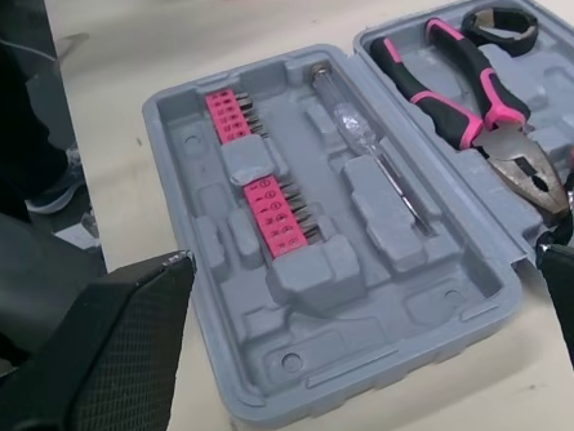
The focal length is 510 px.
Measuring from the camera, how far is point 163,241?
0.822 ft

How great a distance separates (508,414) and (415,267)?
65 mm

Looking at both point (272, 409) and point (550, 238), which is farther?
point (550, 238)

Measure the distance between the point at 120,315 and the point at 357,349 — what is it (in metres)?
0.14

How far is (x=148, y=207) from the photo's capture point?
267 mm

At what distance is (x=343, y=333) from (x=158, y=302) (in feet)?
0.42

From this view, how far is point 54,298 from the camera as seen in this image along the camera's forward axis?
1.206 feet

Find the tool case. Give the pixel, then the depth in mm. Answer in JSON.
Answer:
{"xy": [289, 360], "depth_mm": 195}

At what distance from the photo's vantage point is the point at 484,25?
31.8 centimetres

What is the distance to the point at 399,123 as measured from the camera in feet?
0.86

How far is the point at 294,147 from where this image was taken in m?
0.27

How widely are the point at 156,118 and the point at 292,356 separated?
153mm

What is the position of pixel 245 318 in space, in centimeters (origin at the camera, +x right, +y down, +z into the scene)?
(-1.6, 4.1, 20.7)

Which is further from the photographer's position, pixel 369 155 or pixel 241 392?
pixel 369 155

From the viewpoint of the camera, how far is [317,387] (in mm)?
179

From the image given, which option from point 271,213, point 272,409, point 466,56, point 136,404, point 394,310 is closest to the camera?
point 136,404

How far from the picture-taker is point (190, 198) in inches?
9.93

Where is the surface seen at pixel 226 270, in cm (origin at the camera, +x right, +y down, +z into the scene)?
(-2.6, 2.3, 22.1)
